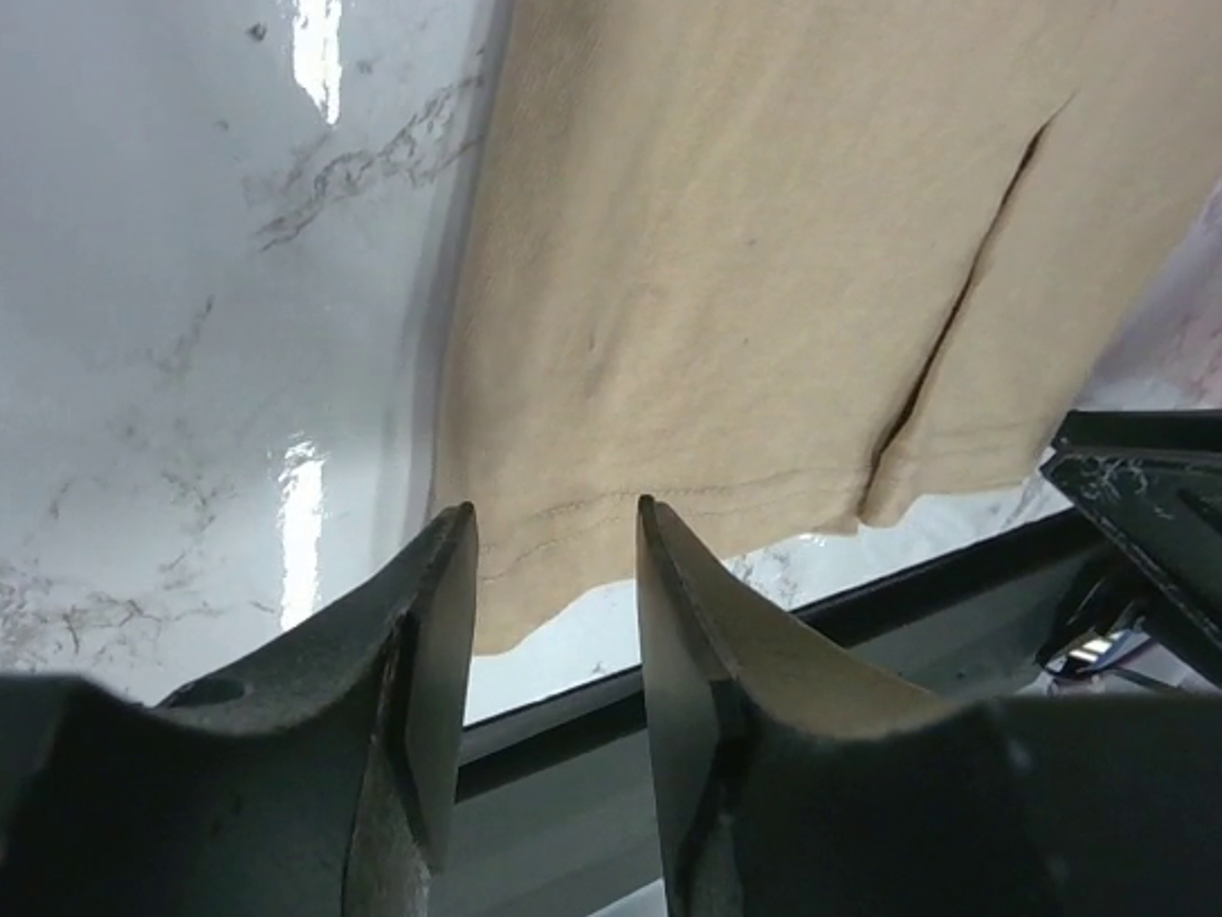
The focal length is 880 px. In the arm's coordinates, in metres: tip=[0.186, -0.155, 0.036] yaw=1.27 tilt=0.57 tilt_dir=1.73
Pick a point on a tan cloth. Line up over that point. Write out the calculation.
Tan cloth: at (780, 86)
Going straight down, the gripper lands at: (486, 446)
Gap right in the image ≈ 0.064 m
Gap up in the image ≈ 0.057 m
Image right, in the arm's axes = (cos(yaw), sin(yaw)) = (cos(1.27), sin(1.27)) = (0.296, 0.955)
Image up, in the arm's axes = (-sin(yaw), cos(yaw)) = (-0.955, 0.296)
Move = gap right * image right + gap up * image up = 0.064 * (0.296, 0.955) + 0.057 * (-0.955, 0.296) = (-0.035, 0.078) m
New position = tip + move = (0.186, -0.155) + (-0.035, 0.078) = (0.151, -0.077) m
Length of the move = sqrt((-0.035)^2 + 0.078^2) = 0.085 m
Already lined up (within 0.02 m)? 0.085 >= 0.02, so no
